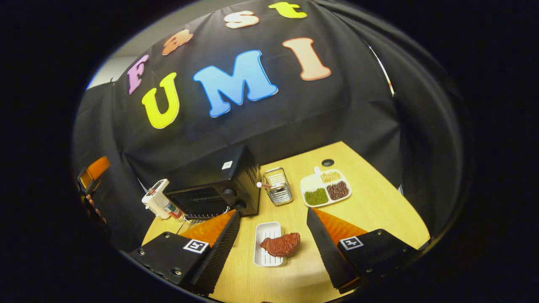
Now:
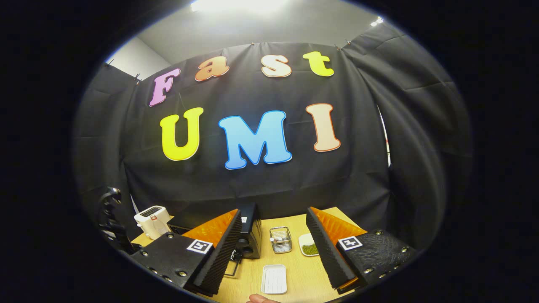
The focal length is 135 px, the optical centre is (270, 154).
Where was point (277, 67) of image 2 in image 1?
[243, 20]
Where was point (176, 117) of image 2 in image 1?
[153, 90]
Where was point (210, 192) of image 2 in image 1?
[203, 148]
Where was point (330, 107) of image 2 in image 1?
[310, 40]
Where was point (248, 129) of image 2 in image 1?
[224, 74]
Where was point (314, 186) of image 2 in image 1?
[310, 119]
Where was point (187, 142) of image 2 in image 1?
[169, 106]
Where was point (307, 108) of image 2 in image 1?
[284, 43]
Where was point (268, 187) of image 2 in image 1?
[259, 128]
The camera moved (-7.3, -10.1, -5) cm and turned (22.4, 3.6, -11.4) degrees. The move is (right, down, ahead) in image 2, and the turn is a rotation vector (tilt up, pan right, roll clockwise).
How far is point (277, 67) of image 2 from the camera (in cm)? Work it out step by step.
Same point in image 1: (243, 20)
Lens distortion: too large to triangulate
Depth ~ 67.0 cm
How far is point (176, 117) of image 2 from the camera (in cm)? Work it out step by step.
Same point in image 1: (153, 90)
Lens distortion: too large to triangulate
Depth ~ 62.9 cm
